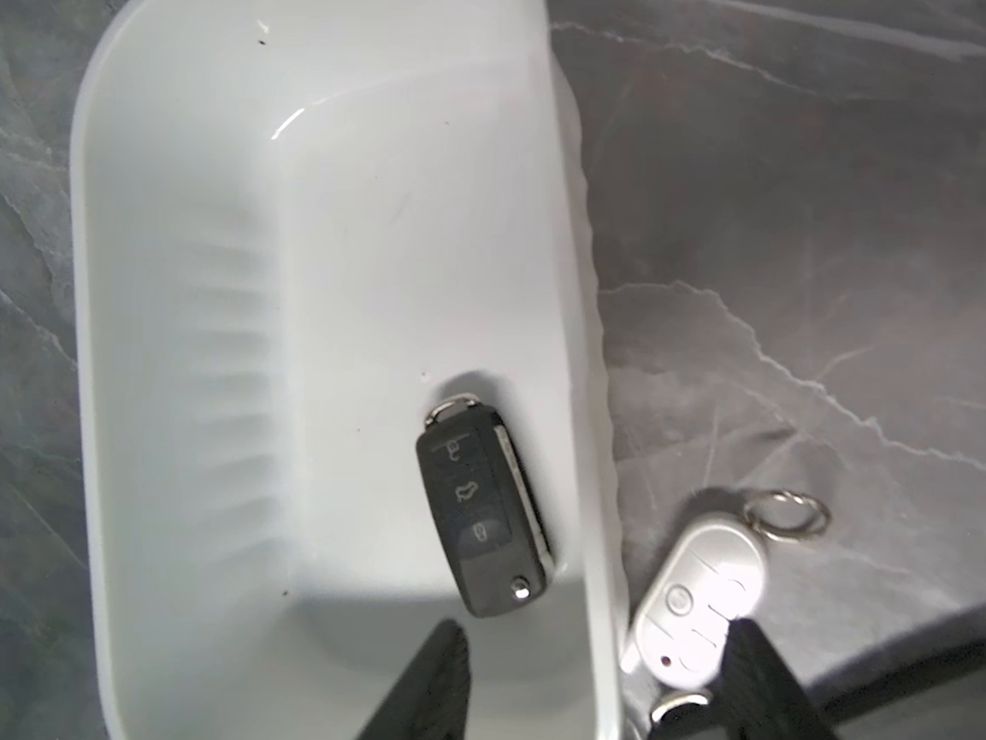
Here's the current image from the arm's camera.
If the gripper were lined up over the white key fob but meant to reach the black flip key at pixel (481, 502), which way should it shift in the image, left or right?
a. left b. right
a
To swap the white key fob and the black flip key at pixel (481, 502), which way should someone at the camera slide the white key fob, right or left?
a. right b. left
b
